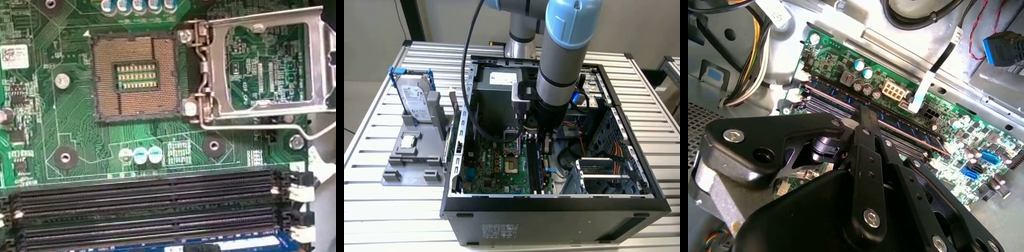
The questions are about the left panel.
As far as I can tell, the spot at (152, 166) is 0.199 m from the camera.
The depth of the white slot latches located at (301, 236) is 0.189 m.
Seen from the camera, the empty processor socket located at (137, 78) lies at a depth of 0.194 m.
As the crow flies, the empty processor socket located at (137, 78) to the white slot latches located at (301, 236) is 0.112 m.
The estimated depth of the spot at (147, 192) from the camera is 0.195 m.
The distance between the lens and the spot at (52, 49) is 0.191 m.
As far as I can tell, the spot at (249, 197) is 0.199 m from the camera.
